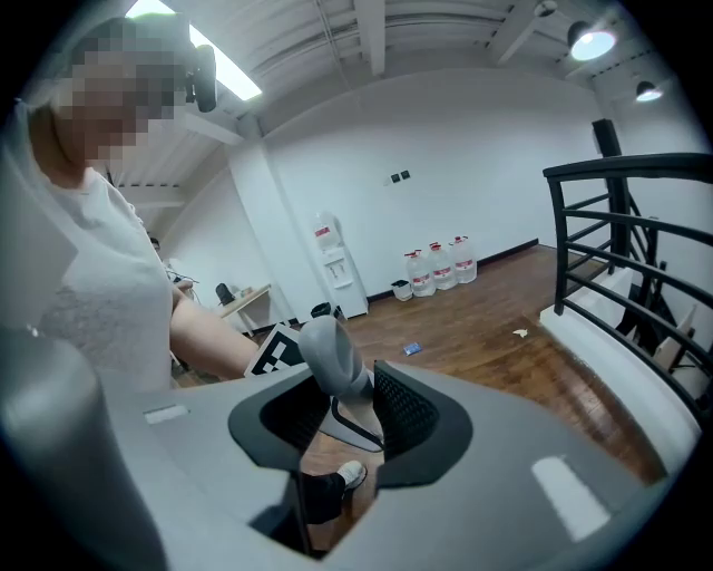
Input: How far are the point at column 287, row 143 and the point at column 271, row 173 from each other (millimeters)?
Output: 479
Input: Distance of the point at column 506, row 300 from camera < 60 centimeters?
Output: nope
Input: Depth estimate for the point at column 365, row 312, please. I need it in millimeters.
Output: 2034
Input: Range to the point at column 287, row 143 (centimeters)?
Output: 171
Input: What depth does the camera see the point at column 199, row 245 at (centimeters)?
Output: 226
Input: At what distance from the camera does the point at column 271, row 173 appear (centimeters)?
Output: 169
